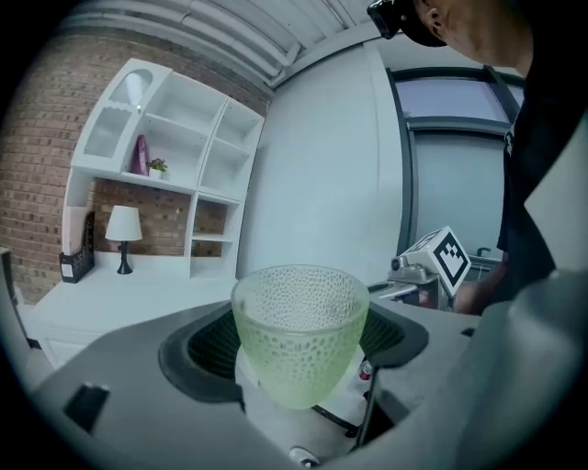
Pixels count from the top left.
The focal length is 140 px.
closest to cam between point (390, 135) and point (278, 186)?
point (390, 135)
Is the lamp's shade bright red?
No, it's white.
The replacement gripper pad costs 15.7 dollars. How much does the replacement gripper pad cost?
The replacement gripper pad costs 15.7 dollars.
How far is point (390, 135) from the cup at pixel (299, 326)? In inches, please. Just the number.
28.9
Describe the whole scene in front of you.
A translucent, pale green textured cup is held between dark gripper fingers in a room with a brick wall. Behind it on the left is a white desk with shelves, a small lamp and a potted plant. On the right, a person in dark clothing is beside a device with a black-and-white marker cube, near a large window.
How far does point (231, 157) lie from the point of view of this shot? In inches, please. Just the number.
34.2
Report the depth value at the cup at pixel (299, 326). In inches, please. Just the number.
3.8
